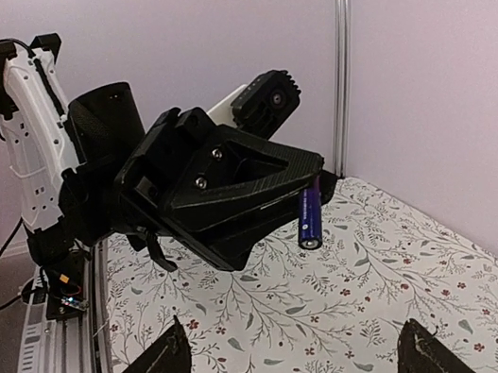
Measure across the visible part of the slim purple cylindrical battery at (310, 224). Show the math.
True span ≈ 2.8 cm
Edges: (310, 187), (310, 249)
Span in pixels = 249 - 187 = 62 px
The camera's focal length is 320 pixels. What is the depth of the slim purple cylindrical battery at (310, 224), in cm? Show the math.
Distance = focal length * true span / span in pixels = 320 * 2.8 / 62 = 14.5 cm
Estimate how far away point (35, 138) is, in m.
0.268
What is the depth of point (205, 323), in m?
0.441
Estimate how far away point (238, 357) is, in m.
0.385
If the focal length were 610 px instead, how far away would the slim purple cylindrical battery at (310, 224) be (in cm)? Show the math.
Distance = focal length * true span / span in pixels = 610 * 2.8 / 62 = 27.5 cm
